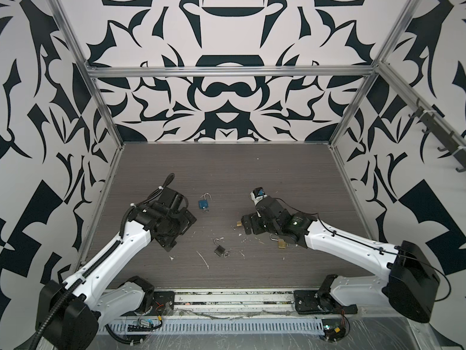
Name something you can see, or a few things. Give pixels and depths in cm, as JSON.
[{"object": "white slotted cable duct", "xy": [118, 328], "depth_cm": 71.3}]
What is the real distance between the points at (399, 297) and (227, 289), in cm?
50.4
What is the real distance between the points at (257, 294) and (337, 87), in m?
0.946
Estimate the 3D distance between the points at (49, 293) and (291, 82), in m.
1.071
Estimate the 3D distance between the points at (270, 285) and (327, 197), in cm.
48.8
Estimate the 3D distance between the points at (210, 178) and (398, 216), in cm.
73.9
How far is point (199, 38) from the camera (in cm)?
86.6
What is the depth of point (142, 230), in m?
0.520
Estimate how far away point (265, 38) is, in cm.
86.8
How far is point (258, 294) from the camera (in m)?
0.790
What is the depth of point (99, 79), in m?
0.991
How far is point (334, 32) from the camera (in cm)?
85.5
